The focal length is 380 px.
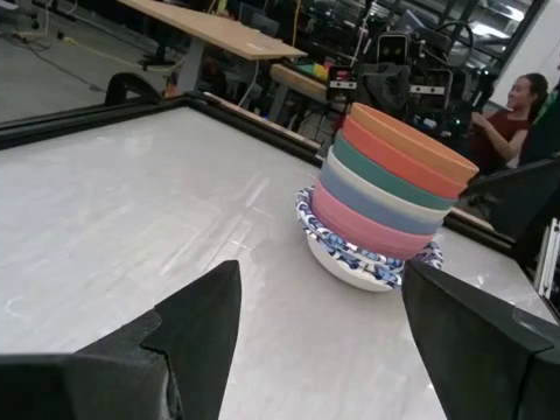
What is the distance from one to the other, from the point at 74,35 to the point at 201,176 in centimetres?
436.3

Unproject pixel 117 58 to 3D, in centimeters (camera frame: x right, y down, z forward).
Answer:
(-164.7, -152.9, 384.0)

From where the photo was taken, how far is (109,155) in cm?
48.5

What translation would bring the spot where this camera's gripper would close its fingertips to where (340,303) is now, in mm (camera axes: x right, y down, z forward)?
(49, 75, 272)

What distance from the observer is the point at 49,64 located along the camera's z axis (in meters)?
3.213

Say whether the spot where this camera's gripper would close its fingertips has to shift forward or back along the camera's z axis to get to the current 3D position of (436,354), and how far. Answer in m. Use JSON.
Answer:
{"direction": "back", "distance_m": 0.023}

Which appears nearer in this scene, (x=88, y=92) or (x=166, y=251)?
(x=166, y=251)

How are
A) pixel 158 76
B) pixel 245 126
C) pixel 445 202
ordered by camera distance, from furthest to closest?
1. pixel 158 76
2. pixel 245 126
3. pixel 445 202

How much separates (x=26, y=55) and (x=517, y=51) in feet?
14.862

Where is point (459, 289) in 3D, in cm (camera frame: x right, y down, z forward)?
(4.0, 1.8, 8.3)

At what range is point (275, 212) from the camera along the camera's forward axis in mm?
511

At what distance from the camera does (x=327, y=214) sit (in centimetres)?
41.4

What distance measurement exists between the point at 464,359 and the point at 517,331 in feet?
0.048

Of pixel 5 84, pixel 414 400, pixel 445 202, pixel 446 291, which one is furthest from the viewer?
pixel 5 84

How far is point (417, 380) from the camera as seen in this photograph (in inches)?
12.70

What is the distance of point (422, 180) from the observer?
36.2 cm

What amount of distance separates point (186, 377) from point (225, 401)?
0.201 m

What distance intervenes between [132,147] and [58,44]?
3992 millimetres

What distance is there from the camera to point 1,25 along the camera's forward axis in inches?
134.09

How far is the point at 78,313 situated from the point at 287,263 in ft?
0.699

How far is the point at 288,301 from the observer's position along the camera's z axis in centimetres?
35.6

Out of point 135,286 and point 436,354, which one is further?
point 135,286

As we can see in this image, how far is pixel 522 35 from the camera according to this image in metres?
3.630

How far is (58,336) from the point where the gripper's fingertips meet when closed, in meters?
0.214

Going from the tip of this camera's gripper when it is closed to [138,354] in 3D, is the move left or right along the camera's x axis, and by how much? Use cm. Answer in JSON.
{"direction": "left", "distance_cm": 3.4}

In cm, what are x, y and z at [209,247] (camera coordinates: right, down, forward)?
(-7.2, 3.9, 38.8)

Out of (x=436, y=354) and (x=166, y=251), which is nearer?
(x=436, y=354)
